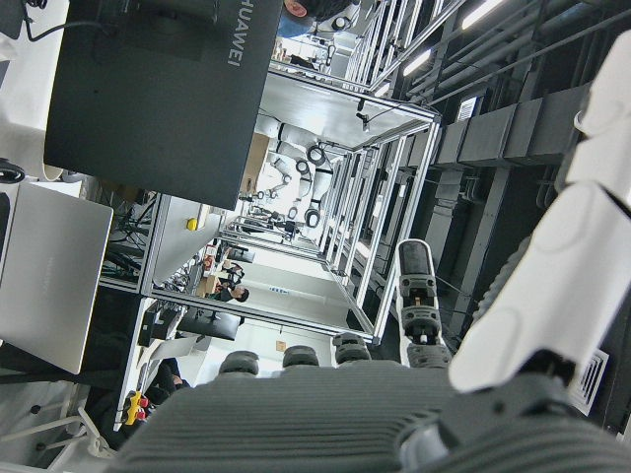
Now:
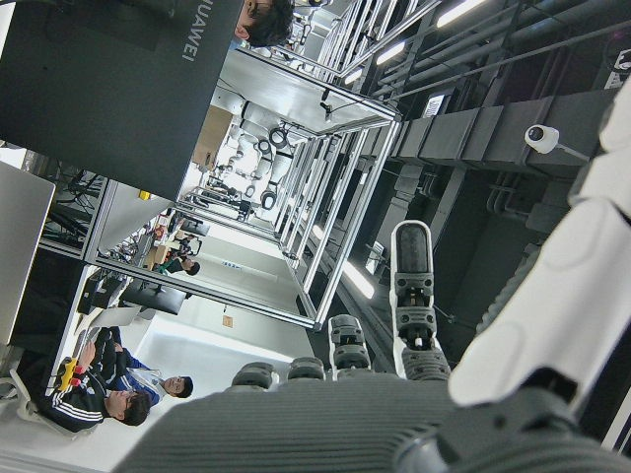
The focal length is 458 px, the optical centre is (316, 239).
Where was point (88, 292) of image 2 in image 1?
[146, 324]
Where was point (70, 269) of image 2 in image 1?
[128, 304]
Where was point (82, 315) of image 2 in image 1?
[142, 348]
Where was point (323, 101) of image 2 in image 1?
[359, 111]
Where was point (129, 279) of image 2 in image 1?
[184, 309]
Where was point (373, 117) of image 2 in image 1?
[410, 122]
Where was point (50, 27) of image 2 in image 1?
[98, 50]
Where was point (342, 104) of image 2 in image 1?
[378, 113]
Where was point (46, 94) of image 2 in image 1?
[99, 116]
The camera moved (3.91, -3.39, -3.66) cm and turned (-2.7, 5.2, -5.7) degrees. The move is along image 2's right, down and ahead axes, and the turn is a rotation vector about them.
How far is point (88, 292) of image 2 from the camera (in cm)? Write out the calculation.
Same point in image 1: (146, 324)
Lens distortion: small
Corrected for the turn = (146, 324) rotated by (2.7, -5.2, 5.7) degrees = (91, 285)
Parallax in y = 285 - 292 = -7 px, too small to triangulate
Estimated depth: about 222.2 cm
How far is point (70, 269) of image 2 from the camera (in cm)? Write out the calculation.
Same point in image 1: (128, 304)
Lens distortion: small
Corrected for the turn = (128, 304) rotated by (2.7, -5.2, 5.7) degrees = (74, 263)
Parallax in y = 263 - 269 = -6 px, too small to triangulate
Estimated depth: about 219.0 cm
